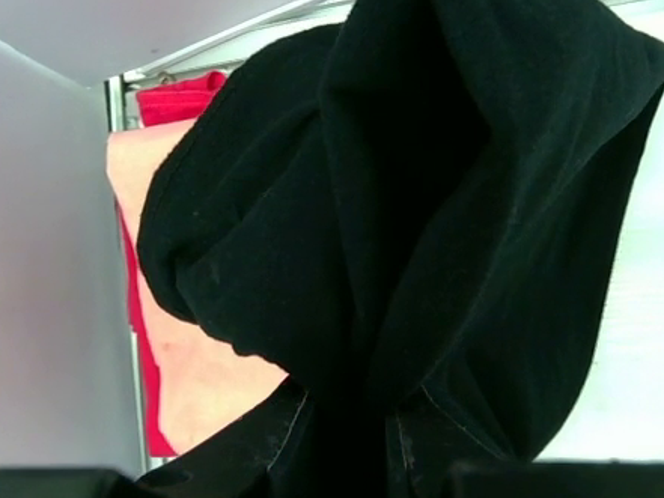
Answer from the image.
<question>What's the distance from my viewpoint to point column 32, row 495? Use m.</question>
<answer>Point column 32, row 495 sits about 0.033 meters away.</answer>
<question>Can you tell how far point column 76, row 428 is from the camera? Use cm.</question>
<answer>It's 44.2 centimeters away.</answer>
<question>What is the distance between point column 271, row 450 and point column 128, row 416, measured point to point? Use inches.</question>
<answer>It comes to 17.8 inches.</answer>
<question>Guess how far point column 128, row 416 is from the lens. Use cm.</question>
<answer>About 49.1 centimeters from the camera.</answer>
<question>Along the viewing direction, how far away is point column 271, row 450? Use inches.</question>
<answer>3.3 inches from the camera.</answer>
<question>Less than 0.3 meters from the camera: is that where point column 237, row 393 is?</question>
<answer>no</answer>
